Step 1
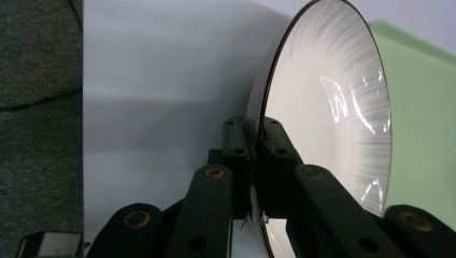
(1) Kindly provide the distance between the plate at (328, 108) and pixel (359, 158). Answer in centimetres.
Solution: 5 centimeters.
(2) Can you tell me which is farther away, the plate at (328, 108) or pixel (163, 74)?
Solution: The plate at (328, 108).
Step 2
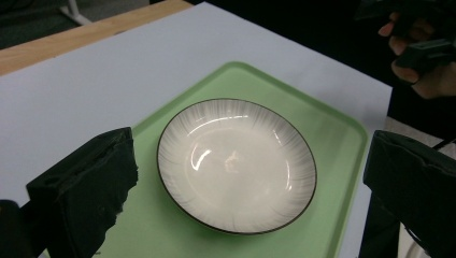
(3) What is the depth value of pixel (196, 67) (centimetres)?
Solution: 42 centimeters.
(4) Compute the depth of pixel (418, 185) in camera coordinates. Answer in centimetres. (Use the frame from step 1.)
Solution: 28 centimeters.
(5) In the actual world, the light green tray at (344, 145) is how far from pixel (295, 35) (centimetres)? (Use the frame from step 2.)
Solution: 53 centimeters.
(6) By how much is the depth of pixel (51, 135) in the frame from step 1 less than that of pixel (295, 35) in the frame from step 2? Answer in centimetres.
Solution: 10 centimeters.
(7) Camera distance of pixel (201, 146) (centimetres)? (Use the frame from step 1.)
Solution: 14 centimeters.
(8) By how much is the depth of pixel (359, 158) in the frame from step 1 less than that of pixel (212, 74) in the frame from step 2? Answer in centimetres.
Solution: 19 centimeters.
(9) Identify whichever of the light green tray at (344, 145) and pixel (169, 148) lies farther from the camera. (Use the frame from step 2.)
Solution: The light green tray at (344, 145).
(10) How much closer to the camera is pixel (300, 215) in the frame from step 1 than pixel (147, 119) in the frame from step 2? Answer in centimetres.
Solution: 23 centimeters.
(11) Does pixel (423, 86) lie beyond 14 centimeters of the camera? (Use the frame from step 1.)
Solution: Yes.
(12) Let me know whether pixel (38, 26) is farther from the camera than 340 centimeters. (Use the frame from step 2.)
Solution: No.
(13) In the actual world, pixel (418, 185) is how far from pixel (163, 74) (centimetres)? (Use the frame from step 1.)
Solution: 33 centimeters.
